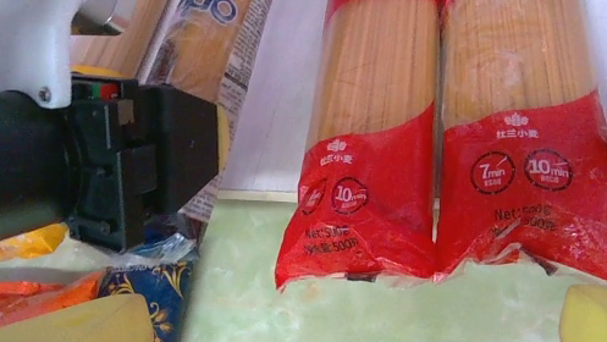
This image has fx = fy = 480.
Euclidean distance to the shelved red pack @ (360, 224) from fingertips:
13.2 cm.
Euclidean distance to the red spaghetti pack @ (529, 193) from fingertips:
13.6 cm.
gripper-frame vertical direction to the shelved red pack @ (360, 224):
Down.
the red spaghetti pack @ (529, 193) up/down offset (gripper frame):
4.0 cm down.
